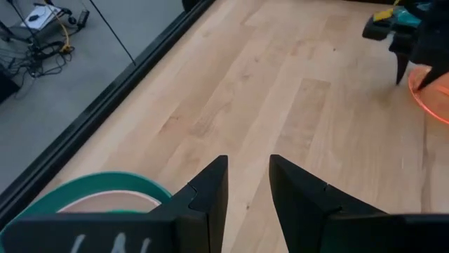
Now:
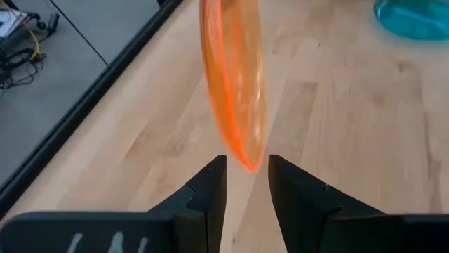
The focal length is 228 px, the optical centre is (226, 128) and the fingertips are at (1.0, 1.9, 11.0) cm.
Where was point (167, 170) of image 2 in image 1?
[194, 147]
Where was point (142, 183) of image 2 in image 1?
[171, 157]
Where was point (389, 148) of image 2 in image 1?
[390, 143]
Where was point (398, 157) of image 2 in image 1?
[397, 150]
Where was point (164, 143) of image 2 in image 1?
[192, 124]
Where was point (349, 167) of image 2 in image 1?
[352, 158]
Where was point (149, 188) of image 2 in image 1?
[176, 162]
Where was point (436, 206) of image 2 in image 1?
[426, 194]
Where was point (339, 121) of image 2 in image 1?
[346, 117]
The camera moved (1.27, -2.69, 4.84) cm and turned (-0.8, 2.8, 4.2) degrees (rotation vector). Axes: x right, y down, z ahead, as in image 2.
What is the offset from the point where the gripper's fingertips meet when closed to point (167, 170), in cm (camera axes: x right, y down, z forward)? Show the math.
In image 1: (194, 147)
Lens distortion: small
Corrected for the turn = (194, 147) rotated by (0.8, -2.8, -4.2) degrees = (184, 147)
Parallax in y = 147 - 170 = -23 px
Pixels from centre = 147 - 128 = 19 px
Depth = (focal length * move down - pixels from centre * move ahead) / parallax = (228 * (-2.69) - 19 * 4.84) / (-23) = (-613.32 - 91.96) / (-23) = -705.28 / (-23) = 30.7 cm
Right of the camera = (x - centre x) * depth / focal length = (167 - 226) * 30.7 / 228 = -7.9 cm
Down from the camera = (y - centre y) * depth / focal length = (170 - 128) * 30.7 / 228 = 5.7 cm
From the fingertips = (right, down, depth) - fingertips = (-7.9, 5.7, 30.7) - (1.0, 1.9, 11.0) = (-8.9, 3.8, 19.7) cm
Is that point where the fingertips would close? no
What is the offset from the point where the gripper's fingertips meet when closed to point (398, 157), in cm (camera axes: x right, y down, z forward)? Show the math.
In image 1: (397, 150)
Lens distortion: small
Corrected for the turn = (397, 150) rotated by (0.8, -2.8, -4.2) degrees = (381, 134)
Parallax in y = 134 - 157 = -23 px
Pixels from centre = 134 - 128 = 6 px
Depth = (focal length * move down - pixels from centre * move ahead) / parallax = (228 * (-2.69) - 6 * 4.84) / (-23) = (-613.32 - 29.04) / (-23) = -642.36 / (-23) = 27.9 cm
Right of the camera: about 21.4 cm
Down from the camera: about 3.5 cm
From the fingertips = (right, down, depth) - fingertips = (21.4, 3.5, 27.9) - (1.0, 1.9, 11.0) = (20.4, 1.6, 16.9) cm
Is that point where the fingertips would close? no
